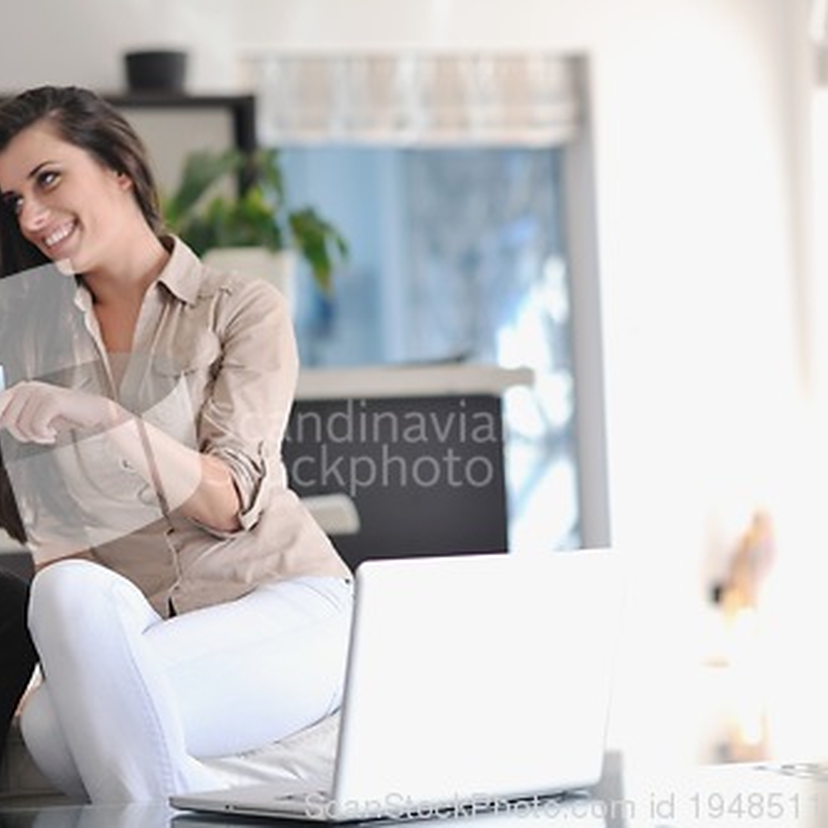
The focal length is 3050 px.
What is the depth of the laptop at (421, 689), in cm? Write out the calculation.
Endpoints: (171, 799), (600, 776)
Real span ≈ 33.9 cm
Span in pixels = √((600 − 171)² + (799 − 776)²) = 430 px
Distance = focal length × real span / span in pixels = 3050 × 33.9 / 430 = 240.5 cm
